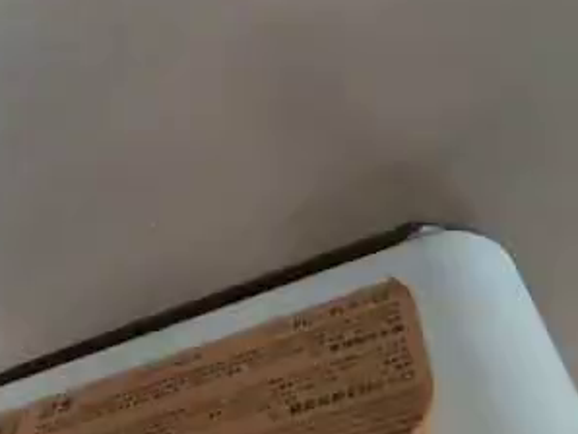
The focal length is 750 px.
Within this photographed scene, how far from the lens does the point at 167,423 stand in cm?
18.5

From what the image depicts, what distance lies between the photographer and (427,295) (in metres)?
0.185

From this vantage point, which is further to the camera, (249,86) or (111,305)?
(111,305)

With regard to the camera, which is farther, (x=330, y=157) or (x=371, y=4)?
(x=330, y=157)

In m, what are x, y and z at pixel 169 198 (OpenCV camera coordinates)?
(-0.033, -0.005, 0.206)

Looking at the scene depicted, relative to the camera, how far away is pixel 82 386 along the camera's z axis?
8.58 inches

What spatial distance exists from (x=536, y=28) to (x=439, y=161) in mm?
38

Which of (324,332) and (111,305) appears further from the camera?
(111,305)

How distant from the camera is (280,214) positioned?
21.0 centimetres

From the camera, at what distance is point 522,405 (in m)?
0.149

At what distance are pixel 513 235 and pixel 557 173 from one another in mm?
21

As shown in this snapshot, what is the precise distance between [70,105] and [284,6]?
0.059m

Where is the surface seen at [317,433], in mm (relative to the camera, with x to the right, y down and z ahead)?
(6, 46, 161)

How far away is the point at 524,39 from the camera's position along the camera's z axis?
0.185 metres

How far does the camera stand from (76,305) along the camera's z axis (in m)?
0.227

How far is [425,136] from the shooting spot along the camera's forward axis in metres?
0.198

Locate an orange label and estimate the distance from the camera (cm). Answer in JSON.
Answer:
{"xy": [198, 419], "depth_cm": 18.1}

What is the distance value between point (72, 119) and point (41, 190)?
25 millimetres
